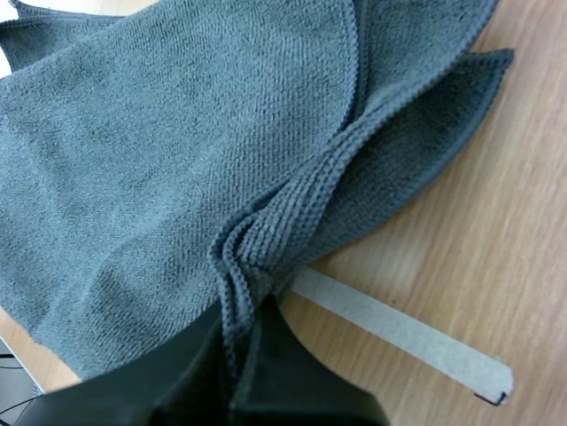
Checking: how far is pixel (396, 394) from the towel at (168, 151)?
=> 0.145 meters
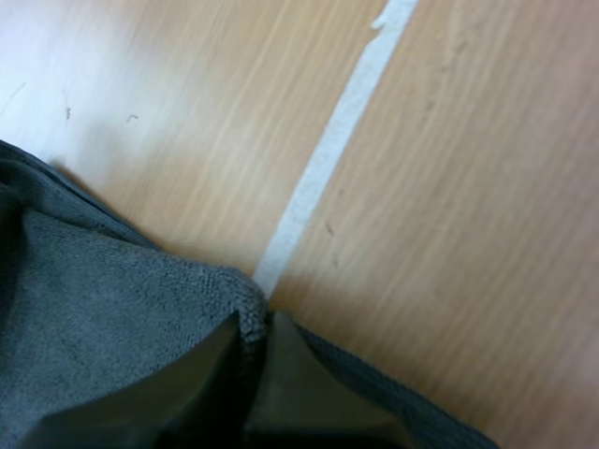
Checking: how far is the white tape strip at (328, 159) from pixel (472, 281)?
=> 0.069 meters
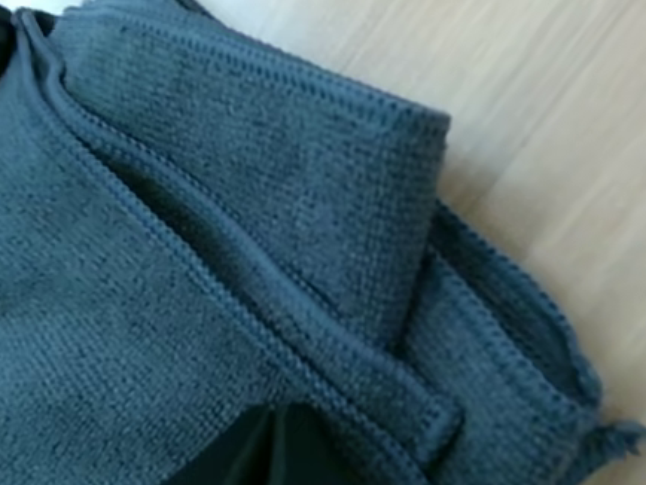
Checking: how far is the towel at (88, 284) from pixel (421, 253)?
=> 0.088 meters
